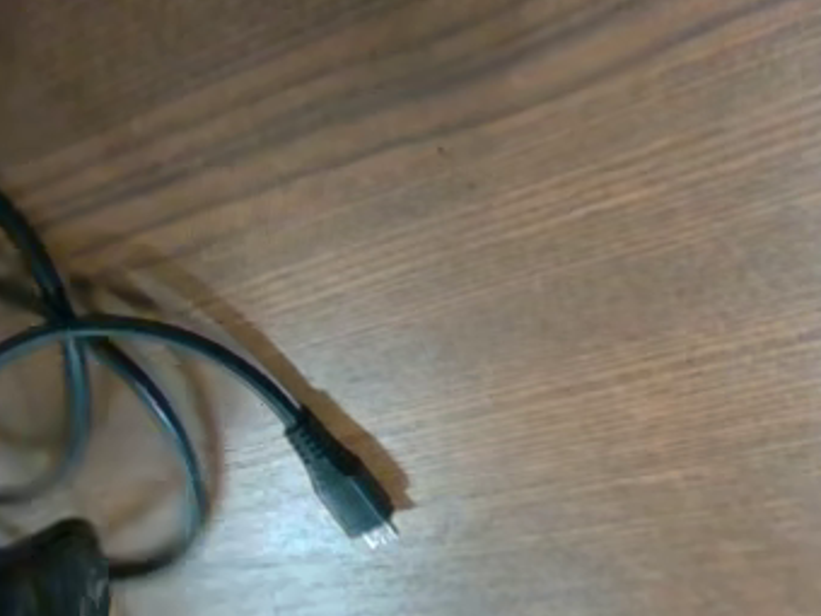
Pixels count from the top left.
TCP advance needed to reach the plug @ (x=346, y=496): 11.2 cm.
the plug @ (x=346, y=496) left-right relation to gripper: Left.
